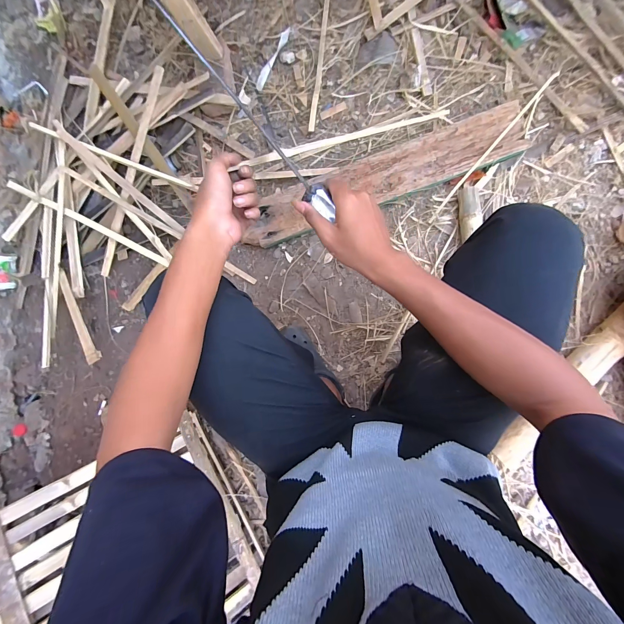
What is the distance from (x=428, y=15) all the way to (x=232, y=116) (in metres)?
0.54

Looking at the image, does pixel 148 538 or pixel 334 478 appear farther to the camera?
pixel 334 478

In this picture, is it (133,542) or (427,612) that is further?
(133,542)

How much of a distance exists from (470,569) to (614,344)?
632 millimetres

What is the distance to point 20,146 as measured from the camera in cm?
82.7

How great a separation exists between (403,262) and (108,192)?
0.74m

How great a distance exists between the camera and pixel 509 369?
0.964ft

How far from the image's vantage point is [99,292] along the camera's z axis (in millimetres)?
810

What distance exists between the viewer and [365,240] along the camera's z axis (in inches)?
13.52

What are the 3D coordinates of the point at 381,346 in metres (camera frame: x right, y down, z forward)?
(0.172, 0.087, 0.715)

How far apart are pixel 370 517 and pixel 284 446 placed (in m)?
0.17

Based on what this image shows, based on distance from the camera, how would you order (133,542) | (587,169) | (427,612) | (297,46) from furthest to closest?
(297,46)
(587,169)
(133,542)
(427,612)

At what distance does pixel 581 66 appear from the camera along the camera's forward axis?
64.5cm

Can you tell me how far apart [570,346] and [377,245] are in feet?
1.94

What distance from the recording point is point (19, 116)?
82.1cm

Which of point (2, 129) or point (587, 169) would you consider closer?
point (587, 169)

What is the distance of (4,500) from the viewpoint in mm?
804

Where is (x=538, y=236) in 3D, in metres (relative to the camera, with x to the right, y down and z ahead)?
(0.267, -0.089, 0.338)

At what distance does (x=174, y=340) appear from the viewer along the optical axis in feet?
0.98

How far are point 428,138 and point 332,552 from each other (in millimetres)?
770

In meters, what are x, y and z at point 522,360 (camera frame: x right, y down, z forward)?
(0.212, 0.049, 0.290)

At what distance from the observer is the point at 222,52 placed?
72.2 cm

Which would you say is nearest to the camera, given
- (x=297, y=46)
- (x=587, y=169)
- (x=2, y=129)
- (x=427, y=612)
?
(x=427, y=612)
